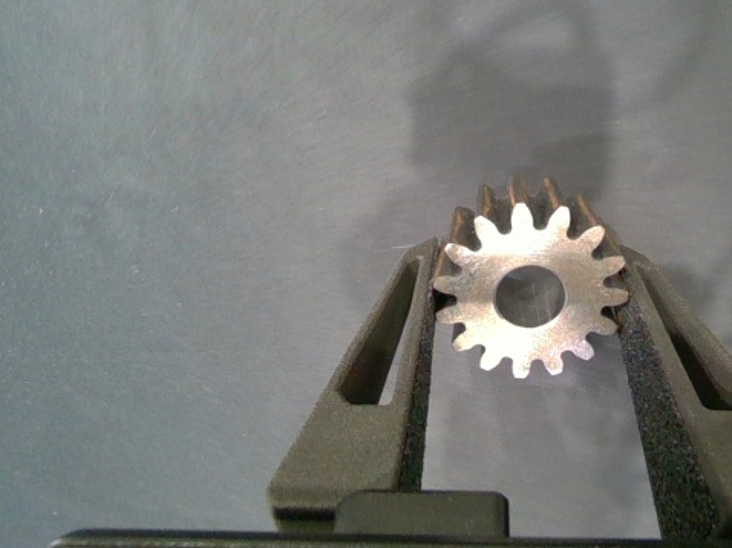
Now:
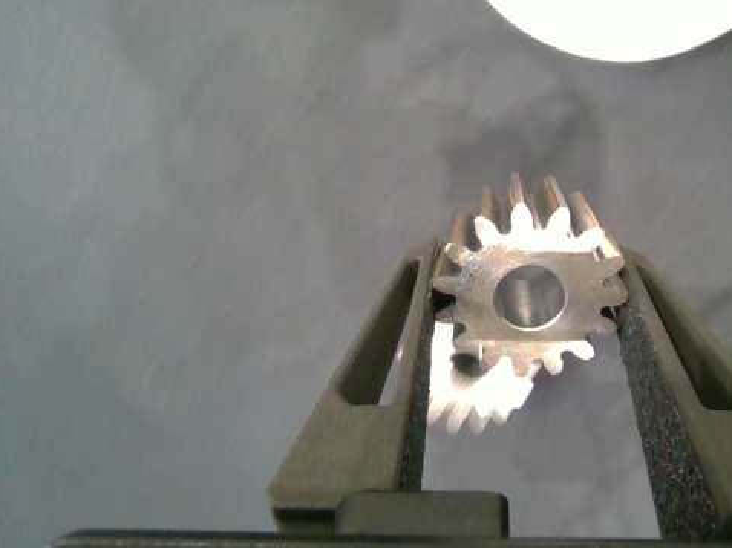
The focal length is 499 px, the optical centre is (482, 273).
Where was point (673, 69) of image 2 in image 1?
out of view
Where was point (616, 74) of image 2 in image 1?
out of view
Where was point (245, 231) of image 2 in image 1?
[622, 105]
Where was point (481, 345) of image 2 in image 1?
moved
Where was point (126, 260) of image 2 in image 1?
[442, 90]
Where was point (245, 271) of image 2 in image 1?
[596, 157]
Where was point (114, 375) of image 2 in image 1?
[356, 236]
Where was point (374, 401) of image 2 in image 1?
on the gripper
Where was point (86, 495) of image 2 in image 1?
[255, 371]
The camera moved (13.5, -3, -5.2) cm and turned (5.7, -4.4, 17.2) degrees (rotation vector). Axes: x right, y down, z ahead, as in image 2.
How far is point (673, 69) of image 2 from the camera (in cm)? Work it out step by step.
In image 1: out of view, so can't triangulate
Depth by eye ~ 18.5 cm
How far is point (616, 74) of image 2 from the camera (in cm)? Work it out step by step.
In image 1: out of view, so can't triangulate
Depth by eye ~ 18.6 cm
